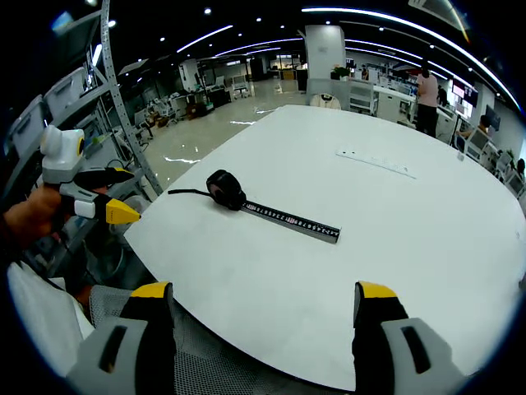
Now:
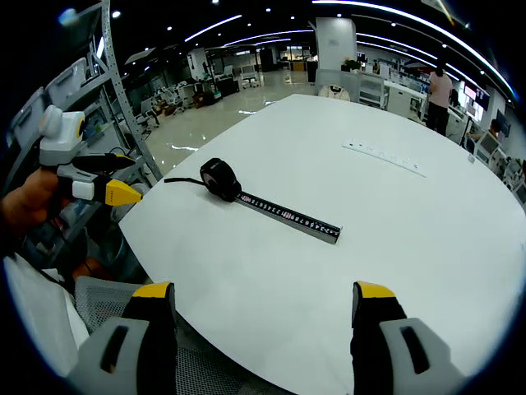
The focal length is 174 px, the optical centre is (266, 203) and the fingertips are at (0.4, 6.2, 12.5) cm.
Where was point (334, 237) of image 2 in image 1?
[335, 238]
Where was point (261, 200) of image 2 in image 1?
[266, 208]
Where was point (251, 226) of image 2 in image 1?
[256, 232]
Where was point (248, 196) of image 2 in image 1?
[253, 204]
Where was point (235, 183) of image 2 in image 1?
[240, 193]
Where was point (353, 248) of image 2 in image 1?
[352, 249]
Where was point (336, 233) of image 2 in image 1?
[336, 233]
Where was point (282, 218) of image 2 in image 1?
[286, 223]
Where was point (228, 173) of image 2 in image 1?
[234, 184]
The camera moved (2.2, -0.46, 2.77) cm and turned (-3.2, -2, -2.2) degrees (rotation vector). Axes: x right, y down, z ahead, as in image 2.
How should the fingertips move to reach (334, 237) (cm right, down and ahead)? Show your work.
In image 1: (335, 238)
Lens distortion: small
Without the rotation = (335, 238) rotated by (3.2, 2, 2.2) degrees = (340, 231)
Disparity in x = 340 - 334 = 6 px, too small to triangulate
Depth ≈ 27.1 cm
Right of the camera ≈ 11.4 cm
Down from the camera ≈ 5.7 cm
Offset = (right, down, depth) - fingertips = (11.4, 5.7, 27.1) - (0.4, 6.2, 12.5) = (11.0, -0.5, 14.6) cm
Between the fingers? no
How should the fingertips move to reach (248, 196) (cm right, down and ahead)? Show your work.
In image 1: (253, 204)
Lens distortion: small
Without the rotation = (253, 204) rotated by (3.2, 2, 2.2) degrees = (259, 194)
Disparity in x = 259 - 248 = 11 px
Pixels from centre = 259 - 266 = -7 px
Depth = (focal length × move right - pixels from centre × move ahead) / disparity = (174 × 2.2 - (-7) × 2.77) / 11 = (382.8 - (-19.39)) / 11 = 402.19 / 11 = 36.6 cm
Right of the camera = (x - centre x) × depth / focal length = (248 - 266) × 36.6 / 174 = -3.8 cm
Down from the camera = (y - centre y) × depth / focal length = (196 - 203) × 36.6 / 174 = -1.5 cm
Offset = (right, down, depth) - fingertips = (-3.8, -1.5, 36.6) - (0.4, 6.2, 12.5) = (-4.2, -7.7, 24.1) cm
Between the fingers? no
